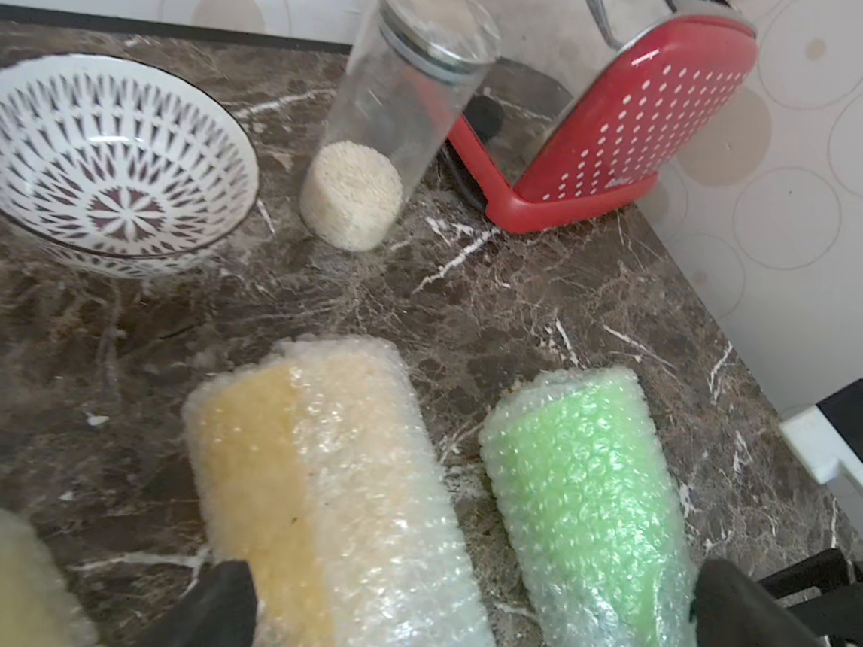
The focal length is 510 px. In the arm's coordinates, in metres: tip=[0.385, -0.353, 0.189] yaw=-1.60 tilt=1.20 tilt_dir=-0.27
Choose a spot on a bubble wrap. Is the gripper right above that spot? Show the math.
Bubble wrap: pixel (581, 480)
Going straight down, the gripper lands at: (322, 641)
Offset right in the image ~ 0.120 m
Offset up in the image ~ 0.070 m
Image right, in the arm's axes = (cos(yaw), sin(yaw)) = (cos(-1.60), sin(-1.60)) = (-0.029, -1.000)
Image up, in the arm's axes = (-sin(yaw), cos(yaw)) = (1.000, -0.029)
Move = offset right * image right + offset up * image up = 0.120 * (-0.029, -1.000) + 0.070 * (1.000, -0.029) = (0.067, -0.122) m
New position = tip + move = (0.385, -0.353) + (0.067, -0.122) = (0.452, -0.475) m
Distance to move = sqrt(0.067**2 + (-0.122)**2) = 0.139 m
Lined up (within 0.02 m)? 0.139 >= 0.02, so no
